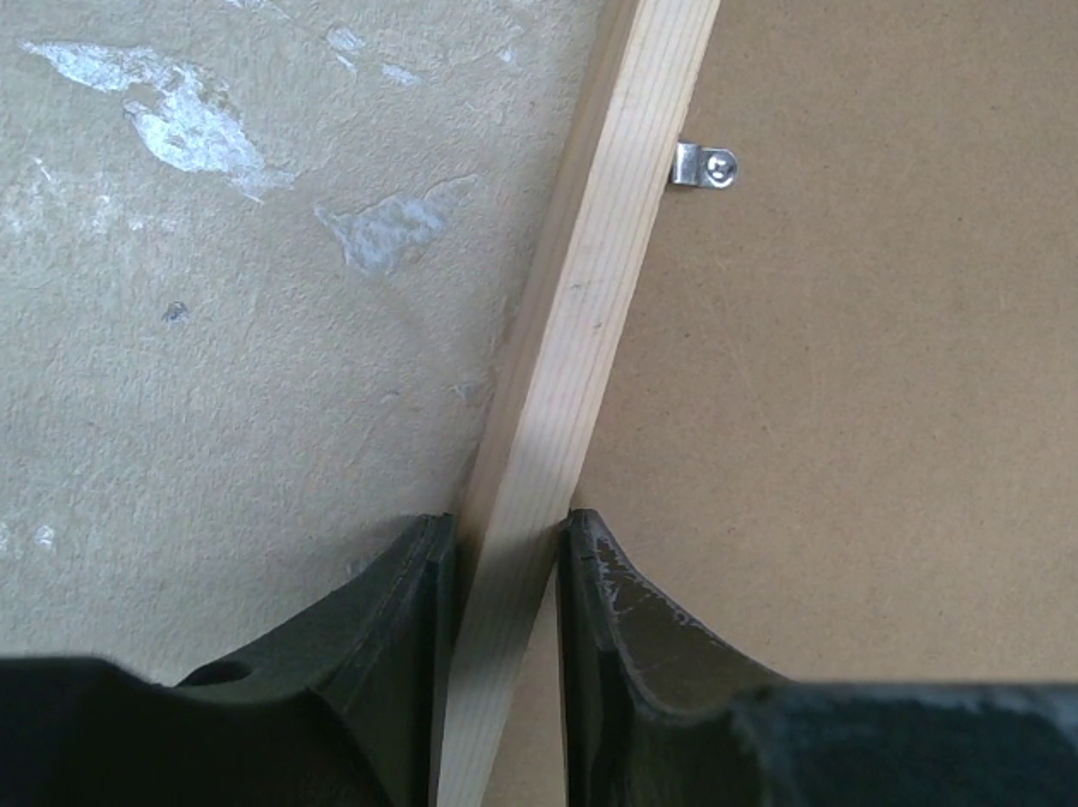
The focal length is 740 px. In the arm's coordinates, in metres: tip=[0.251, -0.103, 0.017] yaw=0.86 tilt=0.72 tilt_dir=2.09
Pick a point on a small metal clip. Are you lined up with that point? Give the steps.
Small metal clip: at (706, 168)
Going straight down, the gripper lands at: (510, 527)
Error right in the image ≈ 0.042 m
Error up in the image ≈ 0.072 m
Image right, in the arm's axes = (cos(yaw), sin(yaw)) = (cos(0.86), sin(0.86)) = (0.652, 0.758)
Image up, in the arm's axes = (-sin(yaw), cos(yaw)) = (-0.758, 0.652)
Move = error right × image right + error up × image up = 0.042 × (0.652, 0.758) + 0.072 × (-0.758, 0.652) = (-0.027, 0.079) m
Goal = tip + move = (0.251, -0.103) + (-0.027, 0.079) = (0.224, -0.024) m
Distance to move = √((-0.027)² + 0.079²) = 0.083 m
Lined up (within 0.02 m)? 0.083 ≥ 0.02, so no
